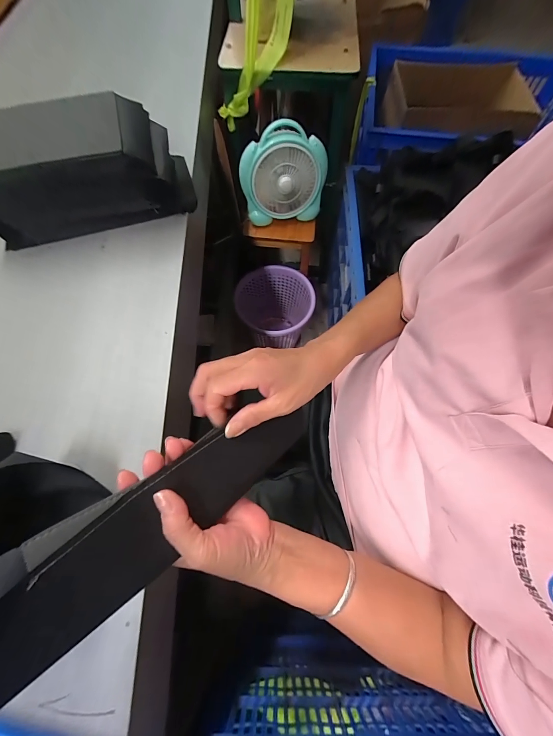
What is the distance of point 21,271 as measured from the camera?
19.86 inches

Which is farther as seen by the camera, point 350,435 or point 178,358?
point 178,358

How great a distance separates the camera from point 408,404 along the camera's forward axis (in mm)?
292

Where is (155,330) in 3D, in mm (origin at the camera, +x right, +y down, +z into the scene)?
(-255, -78, 626)

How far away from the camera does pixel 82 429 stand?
24.53 inches

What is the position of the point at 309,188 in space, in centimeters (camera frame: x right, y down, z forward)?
(9.6, -52.0, 86.0)

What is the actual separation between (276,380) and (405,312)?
20.0cm

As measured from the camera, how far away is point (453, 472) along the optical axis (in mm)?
239

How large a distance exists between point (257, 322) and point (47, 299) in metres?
0.775

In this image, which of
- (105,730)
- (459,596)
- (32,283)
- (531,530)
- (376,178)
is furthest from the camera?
(376,178)

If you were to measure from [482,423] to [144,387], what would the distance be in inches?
25.17

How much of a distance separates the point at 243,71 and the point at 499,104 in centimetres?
119.0

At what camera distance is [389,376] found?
33.6 centimetres

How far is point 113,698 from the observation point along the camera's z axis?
281mm

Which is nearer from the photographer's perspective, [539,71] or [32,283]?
[32,283]

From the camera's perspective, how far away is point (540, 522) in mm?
184

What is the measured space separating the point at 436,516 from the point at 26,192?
64.3cm

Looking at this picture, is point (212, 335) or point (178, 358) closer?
point (178, 358)

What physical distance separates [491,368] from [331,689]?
2.048 ft

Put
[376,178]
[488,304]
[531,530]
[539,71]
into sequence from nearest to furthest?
[531,530]
[488,304]
[376,178]
[539,71]

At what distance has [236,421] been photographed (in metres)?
0.284

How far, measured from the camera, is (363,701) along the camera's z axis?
18.35 inches

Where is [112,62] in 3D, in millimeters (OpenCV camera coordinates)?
(-559, -1046, 1016)
